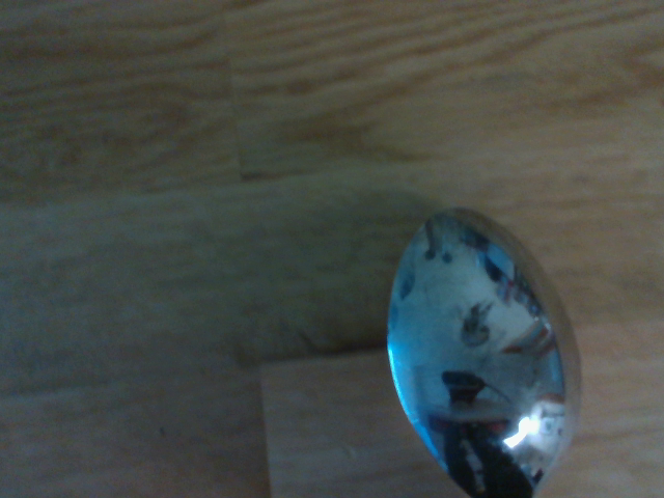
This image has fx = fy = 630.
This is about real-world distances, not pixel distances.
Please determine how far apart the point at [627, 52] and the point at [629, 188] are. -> About 3.4 cm.
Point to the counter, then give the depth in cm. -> [157, 281], 15.8 cm
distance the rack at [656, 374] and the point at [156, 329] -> Not in view.
